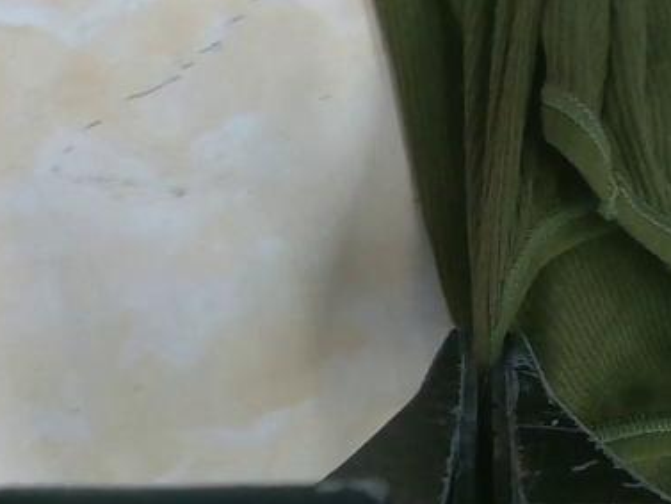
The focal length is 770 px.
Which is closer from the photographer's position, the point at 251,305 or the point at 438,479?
the point at 438,479

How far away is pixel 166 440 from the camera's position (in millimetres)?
157

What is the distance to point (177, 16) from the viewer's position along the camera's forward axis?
156 millimetres

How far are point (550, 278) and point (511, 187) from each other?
26 mm

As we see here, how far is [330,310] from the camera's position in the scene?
0.163 meters

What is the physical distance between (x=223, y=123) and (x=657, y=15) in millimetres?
100

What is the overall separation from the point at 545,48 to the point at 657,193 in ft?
0.130

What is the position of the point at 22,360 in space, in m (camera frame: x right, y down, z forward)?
(-0.055, 0.020, 0.152)

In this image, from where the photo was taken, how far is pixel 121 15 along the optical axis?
154 mm

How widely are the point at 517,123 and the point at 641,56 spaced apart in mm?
41

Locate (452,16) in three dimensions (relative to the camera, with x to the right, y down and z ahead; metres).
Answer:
(0.025, -0.050, 0.161)

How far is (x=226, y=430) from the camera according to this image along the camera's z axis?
15.9 centimetres

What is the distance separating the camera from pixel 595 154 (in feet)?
0.473

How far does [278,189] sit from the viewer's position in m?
0.161

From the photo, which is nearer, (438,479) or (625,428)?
(438,479)

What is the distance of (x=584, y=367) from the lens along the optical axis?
0.160m

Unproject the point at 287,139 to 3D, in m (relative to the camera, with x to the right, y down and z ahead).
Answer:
(-0.009, -0.023, 0.161)

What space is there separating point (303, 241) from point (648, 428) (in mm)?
85

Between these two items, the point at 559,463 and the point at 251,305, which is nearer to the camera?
the point at 559,463

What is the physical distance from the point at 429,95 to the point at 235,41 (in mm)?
40

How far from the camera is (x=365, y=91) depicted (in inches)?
6.44
